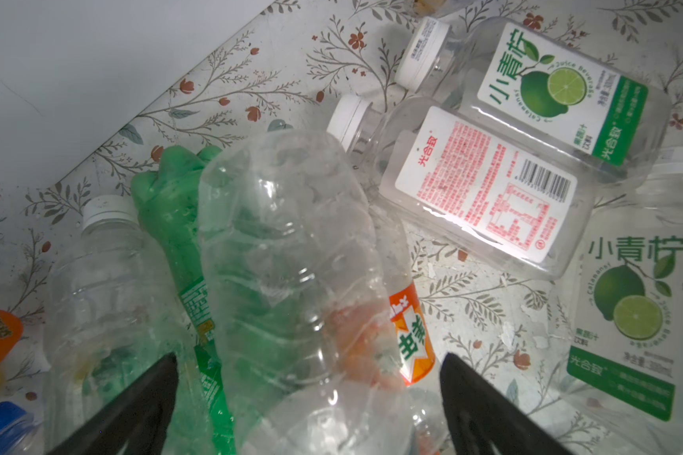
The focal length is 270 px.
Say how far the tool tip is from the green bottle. around 115 mm
